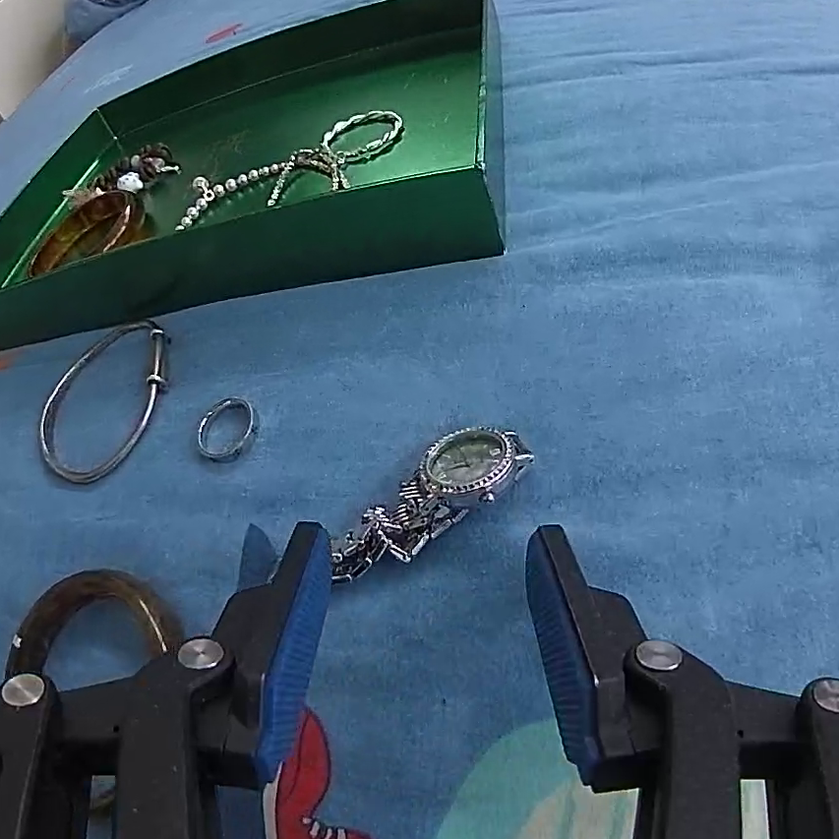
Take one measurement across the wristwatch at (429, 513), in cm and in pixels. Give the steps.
Real size: about 1.6 cm
Edge pixels: (404, 480), (444, 532)
Size in pixels = sqrt((444 - 404)^2 + (532 - 480)^2) = 66 px
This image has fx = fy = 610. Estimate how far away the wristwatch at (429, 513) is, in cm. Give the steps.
Depth = focal length * real size / size in pixels = 610 * 1.6 / 66 = 14.8 cm
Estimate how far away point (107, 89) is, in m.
0.553
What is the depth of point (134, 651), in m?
0.142
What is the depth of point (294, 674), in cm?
8.4
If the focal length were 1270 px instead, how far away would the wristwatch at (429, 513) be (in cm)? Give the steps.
Depth = focal length * real size / size in pixels = 1270 * 1.6 / 66 = 30.8 cm
